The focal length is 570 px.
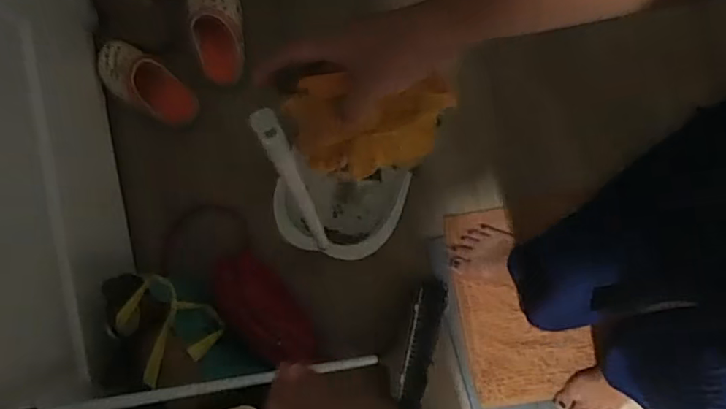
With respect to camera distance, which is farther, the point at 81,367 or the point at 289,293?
the point at 289,293

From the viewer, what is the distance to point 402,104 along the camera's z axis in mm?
442

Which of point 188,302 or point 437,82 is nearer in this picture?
point 437,82

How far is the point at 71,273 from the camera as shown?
973mm

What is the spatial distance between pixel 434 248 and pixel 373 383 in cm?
30.7

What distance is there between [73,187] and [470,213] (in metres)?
0.77

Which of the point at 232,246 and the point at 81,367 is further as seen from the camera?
the point at 232,246

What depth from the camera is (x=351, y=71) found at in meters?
0.41

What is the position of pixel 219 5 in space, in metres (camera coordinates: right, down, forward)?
(-0.304, -0.421, 1.209)

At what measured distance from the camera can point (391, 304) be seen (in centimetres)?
114.3

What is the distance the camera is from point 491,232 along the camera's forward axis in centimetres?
114.5

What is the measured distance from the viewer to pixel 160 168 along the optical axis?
119.4cm

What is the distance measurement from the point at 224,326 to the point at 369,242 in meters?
0.31

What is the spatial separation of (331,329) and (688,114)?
2.584 feet

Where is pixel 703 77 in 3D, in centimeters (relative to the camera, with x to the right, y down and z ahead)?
(63.1, -23.5, 105.9)

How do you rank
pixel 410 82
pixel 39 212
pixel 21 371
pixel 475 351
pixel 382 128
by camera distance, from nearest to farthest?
pixel 410 82 < pixel 382 128 < pixel 21 371 < pixel 39 212 < pixel 475 351

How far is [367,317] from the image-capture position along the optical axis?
111.9 cm

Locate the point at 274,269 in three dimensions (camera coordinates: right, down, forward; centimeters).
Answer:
(-16.6, 12.2, 108.0)

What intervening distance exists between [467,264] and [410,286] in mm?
127

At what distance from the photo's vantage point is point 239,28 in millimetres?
1248

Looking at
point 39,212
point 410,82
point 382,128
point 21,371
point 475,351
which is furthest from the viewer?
point 475,351

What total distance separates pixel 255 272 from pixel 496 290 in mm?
469

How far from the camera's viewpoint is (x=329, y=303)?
1.10 metres
